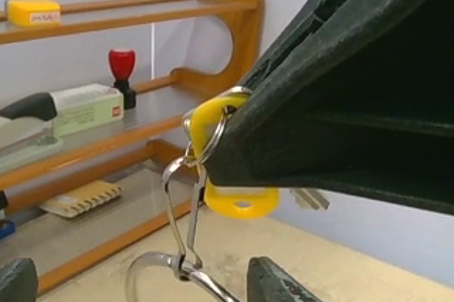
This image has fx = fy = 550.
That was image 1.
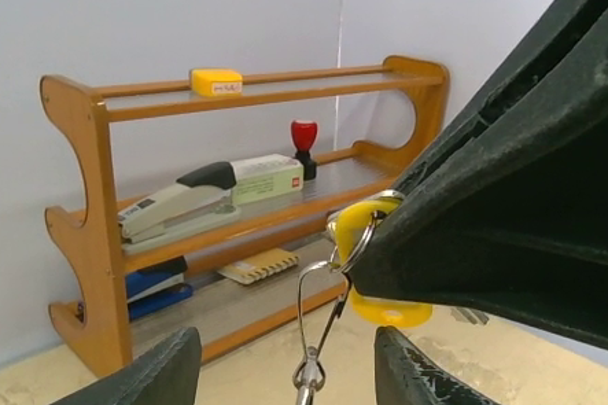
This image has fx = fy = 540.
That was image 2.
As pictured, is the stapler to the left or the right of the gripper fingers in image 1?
left
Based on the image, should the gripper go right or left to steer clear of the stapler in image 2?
right
